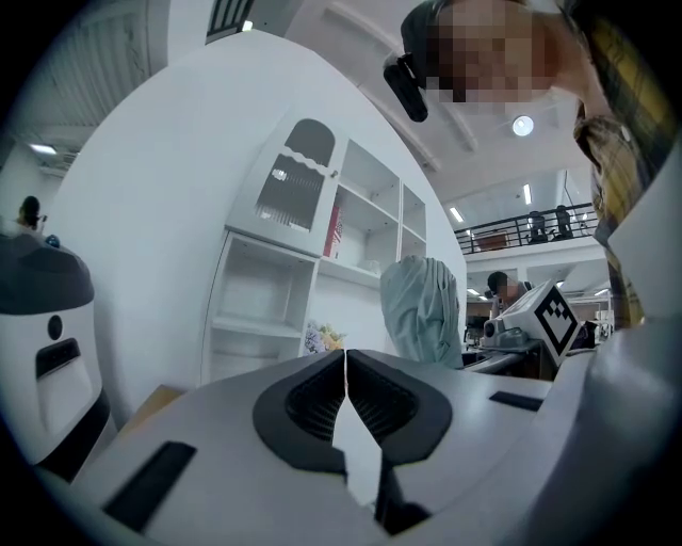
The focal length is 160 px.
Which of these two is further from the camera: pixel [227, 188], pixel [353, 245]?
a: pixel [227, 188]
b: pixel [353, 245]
b
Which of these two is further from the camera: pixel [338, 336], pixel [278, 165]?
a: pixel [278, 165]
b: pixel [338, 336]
b
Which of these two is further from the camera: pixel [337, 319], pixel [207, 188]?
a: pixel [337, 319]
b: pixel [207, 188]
a
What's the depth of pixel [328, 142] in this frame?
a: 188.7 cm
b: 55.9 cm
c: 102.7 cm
b
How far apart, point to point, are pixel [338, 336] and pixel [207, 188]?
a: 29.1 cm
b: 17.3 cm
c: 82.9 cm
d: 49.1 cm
c
